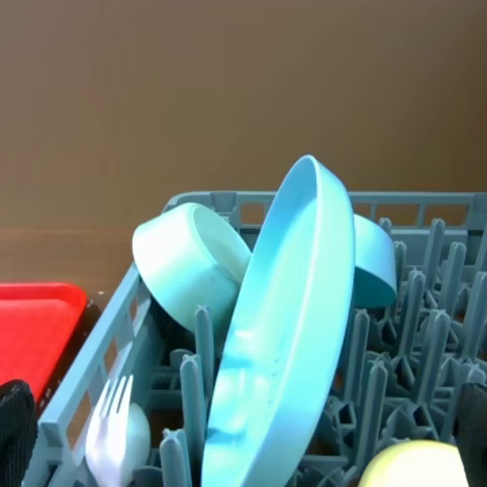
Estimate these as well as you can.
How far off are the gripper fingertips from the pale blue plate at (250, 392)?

20.7 centimeters

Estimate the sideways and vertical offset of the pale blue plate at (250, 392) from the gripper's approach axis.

0.3 centimeters right, 14.1 centimeters down

